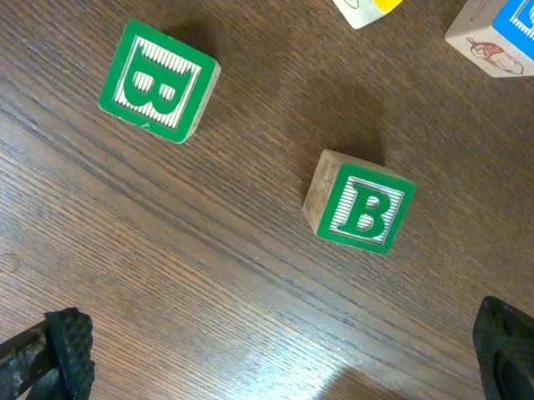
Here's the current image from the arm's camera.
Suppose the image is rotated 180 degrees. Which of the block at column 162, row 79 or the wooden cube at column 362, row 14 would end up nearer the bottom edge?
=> The wooden cube.
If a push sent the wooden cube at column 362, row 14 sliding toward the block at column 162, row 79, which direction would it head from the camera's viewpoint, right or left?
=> Left.
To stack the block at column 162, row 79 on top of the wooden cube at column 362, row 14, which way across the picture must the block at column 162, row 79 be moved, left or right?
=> Right.
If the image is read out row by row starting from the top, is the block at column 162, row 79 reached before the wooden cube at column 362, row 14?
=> No.
